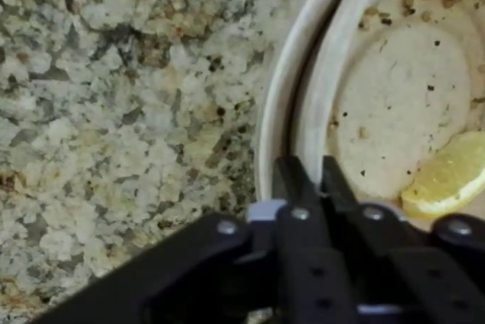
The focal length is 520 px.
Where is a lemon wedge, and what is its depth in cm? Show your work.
Location: (453, 175)
Edges: (433, 155), (471, 199)
Apparent size = sqrt((471 - 433)^2 + (199 - 155)^2) = 58 px
Real size: about 2.9 cm
Distance from the camera = focal length * real size / apparent size = 520 * 2.9 / 58 = 26.0 cm
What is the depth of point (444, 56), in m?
0.254
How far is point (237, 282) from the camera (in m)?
0.122
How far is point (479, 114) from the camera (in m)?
0.267
